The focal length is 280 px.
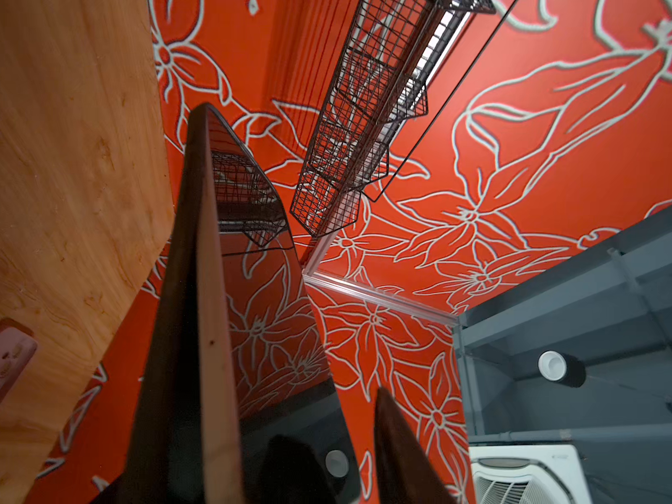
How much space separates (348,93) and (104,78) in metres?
0.334

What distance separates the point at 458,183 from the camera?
22.69 inches

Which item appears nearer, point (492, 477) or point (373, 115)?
point (373, 115)

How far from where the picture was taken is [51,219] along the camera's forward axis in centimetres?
31.0

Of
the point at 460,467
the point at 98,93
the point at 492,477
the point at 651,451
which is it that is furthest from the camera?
the point at 492,477

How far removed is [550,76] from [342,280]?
0.655m

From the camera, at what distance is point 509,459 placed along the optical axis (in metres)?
1.856

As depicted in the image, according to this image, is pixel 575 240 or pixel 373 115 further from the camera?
pixel 575 240

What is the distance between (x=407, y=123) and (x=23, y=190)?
0.509m

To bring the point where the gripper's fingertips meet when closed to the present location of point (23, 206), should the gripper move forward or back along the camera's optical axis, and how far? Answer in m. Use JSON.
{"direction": "forward", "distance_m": 0.174}

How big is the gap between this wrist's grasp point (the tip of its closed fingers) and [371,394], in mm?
769

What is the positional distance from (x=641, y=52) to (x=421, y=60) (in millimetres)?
284

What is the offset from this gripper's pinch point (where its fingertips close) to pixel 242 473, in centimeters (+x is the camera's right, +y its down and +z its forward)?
(-1.3, -0.5, -3.7)

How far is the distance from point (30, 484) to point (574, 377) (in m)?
2.165

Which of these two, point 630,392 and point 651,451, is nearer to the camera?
point 651,451

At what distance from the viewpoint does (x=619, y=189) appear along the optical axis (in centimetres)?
54.5

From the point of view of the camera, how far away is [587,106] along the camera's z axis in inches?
17.44

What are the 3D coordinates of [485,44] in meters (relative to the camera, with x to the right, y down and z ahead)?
(0.202, -0.265, 0.387)

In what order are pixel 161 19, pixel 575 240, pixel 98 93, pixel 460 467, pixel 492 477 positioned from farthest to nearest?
pixel 492 477, pixel 460 467, pixel 575 240, pixel 161 19, pixel 98 93

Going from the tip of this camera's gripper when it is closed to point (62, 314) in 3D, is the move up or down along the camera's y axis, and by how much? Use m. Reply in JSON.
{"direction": "down", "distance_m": 0.035}

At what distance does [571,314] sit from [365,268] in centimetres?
219.0

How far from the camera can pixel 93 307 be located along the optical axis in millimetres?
454

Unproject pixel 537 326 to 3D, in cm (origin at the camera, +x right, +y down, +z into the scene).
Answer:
(164.2, 56.6, 243.6)

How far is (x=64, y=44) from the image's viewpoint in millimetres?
260

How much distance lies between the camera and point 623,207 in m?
0.577

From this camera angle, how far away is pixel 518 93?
0.438 meters

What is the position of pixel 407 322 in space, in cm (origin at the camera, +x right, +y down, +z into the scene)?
(23.2, 21.4, 95.4)
